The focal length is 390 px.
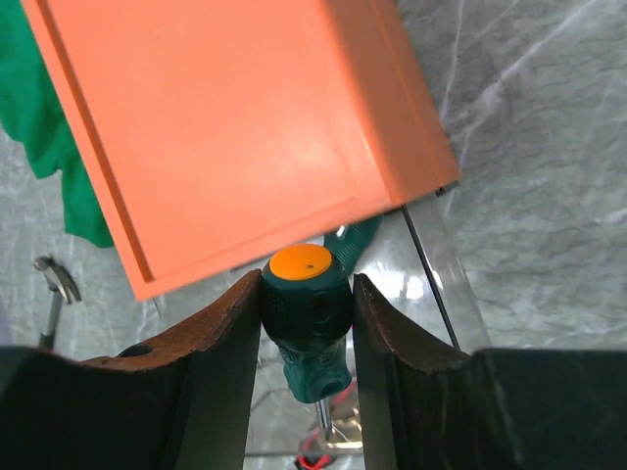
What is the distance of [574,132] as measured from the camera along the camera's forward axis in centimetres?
22.9

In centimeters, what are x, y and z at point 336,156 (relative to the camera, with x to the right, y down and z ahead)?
(0.6, -2.9, 14.3)

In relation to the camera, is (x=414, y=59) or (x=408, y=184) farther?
(x=414, y=59)

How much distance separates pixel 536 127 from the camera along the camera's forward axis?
0.780ft

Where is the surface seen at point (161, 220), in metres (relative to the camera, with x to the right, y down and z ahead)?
(-0.082, -0.006, 0.197)

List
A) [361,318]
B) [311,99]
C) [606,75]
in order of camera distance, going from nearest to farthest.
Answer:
[361,318] < [311,99] < [606,75]

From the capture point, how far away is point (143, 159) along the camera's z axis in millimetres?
194

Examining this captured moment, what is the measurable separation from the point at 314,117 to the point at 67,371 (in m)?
0.12

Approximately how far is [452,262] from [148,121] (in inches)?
8.43

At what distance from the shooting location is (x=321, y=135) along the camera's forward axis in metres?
0.14

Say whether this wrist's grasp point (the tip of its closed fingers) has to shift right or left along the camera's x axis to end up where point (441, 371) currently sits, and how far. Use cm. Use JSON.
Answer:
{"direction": "right", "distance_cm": 1.9}

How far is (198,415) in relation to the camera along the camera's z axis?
6.9cm

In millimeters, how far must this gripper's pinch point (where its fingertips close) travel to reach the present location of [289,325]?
26

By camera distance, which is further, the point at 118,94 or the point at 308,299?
the point at 118,94

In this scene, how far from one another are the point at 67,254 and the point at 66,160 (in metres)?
0.17

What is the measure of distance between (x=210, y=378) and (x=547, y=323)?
252 mm

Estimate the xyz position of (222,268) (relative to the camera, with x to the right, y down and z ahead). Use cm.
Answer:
(-4.6, 1.7, 18.1)

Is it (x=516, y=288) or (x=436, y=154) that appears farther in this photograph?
(x=516, y=288)

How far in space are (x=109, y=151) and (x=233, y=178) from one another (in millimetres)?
86

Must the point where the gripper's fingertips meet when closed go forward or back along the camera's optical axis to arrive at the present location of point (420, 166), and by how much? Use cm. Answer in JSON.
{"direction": "forward", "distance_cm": 2.2}

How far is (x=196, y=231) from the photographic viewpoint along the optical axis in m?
0.19

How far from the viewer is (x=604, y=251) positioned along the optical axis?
0.765 ft

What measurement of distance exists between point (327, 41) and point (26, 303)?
0.67 metres

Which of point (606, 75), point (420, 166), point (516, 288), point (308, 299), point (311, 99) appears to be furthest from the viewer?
point (516, 288)

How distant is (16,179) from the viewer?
1.748ft

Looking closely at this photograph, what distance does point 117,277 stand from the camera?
0.47m

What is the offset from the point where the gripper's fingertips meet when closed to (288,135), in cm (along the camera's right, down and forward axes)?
(-0.7, -5.7, 0.3)
